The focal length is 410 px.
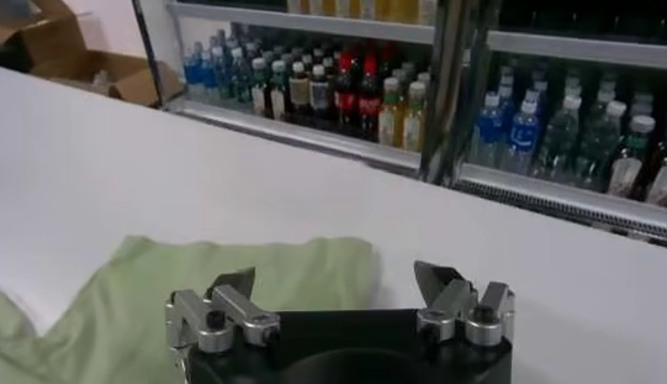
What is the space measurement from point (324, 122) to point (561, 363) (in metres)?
1.07

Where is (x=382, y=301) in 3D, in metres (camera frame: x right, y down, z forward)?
(0.028, 0.063, 0.237)

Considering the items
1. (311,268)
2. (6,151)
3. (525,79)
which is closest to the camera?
(311,268)

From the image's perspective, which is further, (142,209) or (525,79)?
(525,79)

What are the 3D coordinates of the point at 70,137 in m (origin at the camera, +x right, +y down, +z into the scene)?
(-0.271, -0.056, 0.412)

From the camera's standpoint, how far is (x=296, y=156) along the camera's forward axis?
36.5 centimetres

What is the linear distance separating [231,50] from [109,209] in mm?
1115

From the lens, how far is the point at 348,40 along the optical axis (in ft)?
4.13

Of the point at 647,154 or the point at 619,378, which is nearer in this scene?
the point at 619,378

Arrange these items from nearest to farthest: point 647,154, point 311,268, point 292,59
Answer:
1. point 311,268
2. point 647,154
3. point 292,59

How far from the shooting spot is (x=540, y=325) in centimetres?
22.2

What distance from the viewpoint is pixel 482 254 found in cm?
26.4

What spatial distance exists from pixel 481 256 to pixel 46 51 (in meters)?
2.90

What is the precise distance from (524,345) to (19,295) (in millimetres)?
299

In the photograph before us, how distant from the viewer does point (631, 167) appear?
875 millimetres

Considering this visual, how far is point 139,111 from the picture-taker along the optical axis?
0.45 m

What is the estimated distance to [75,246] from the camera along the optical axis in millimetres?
284

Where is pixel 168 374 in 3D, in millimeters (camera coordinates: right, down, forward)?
(-84, 92, 205)

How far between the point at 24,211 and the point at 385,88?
893 mm

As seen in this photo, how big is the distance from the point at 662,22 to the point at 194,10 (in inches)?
45.75

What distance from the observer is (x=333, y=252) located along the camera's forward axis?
267mm

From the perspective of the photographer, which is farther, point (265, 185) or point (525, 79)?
point (525, 79)

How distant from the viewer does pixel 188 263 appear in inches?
10.47
